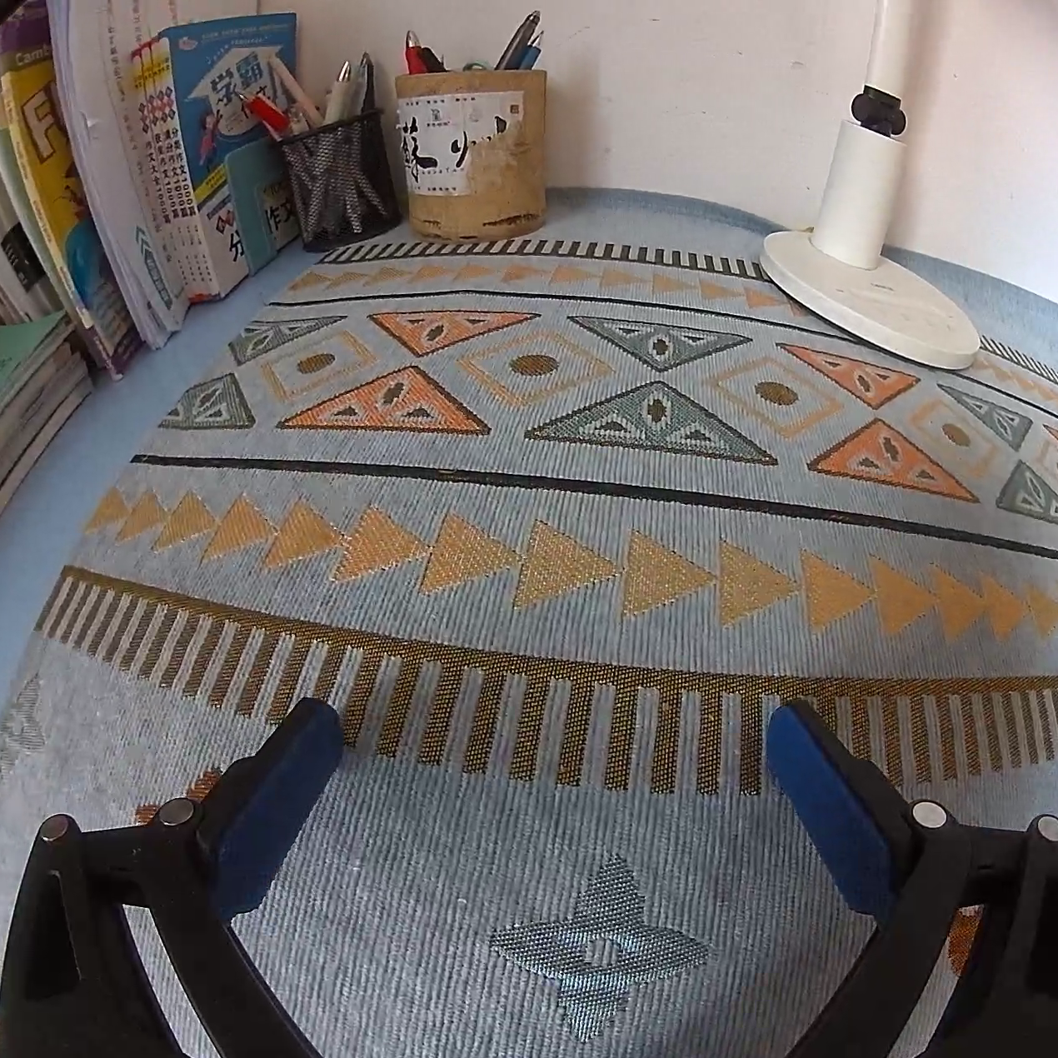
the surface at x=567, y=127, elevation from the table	6.9 cm
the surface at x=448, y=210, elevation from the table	2.5 cm
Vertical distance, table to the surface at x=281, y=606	0.0 cm
